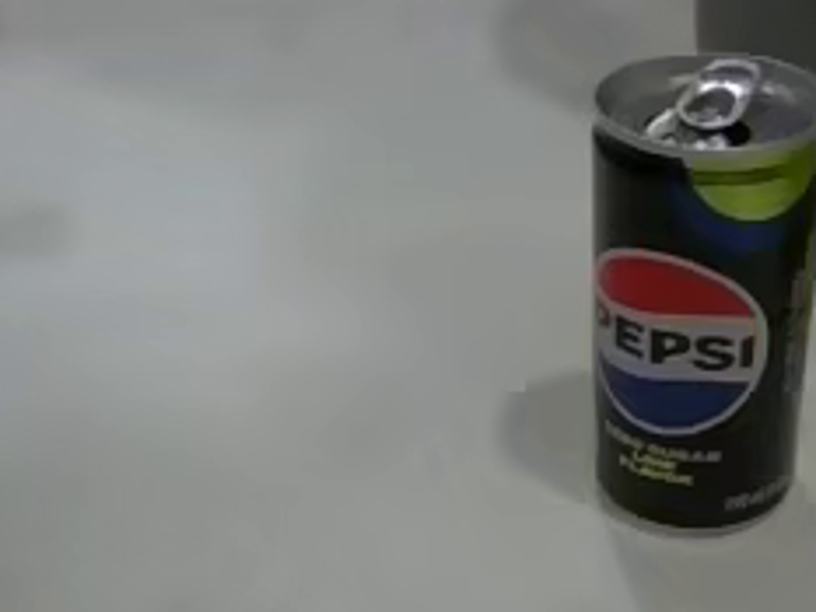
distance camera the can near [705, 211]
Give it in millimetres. 283 mm
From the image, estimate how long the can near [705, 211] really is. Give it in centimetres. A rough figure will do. 11 cm
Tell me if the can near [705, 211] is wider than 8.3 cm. nope
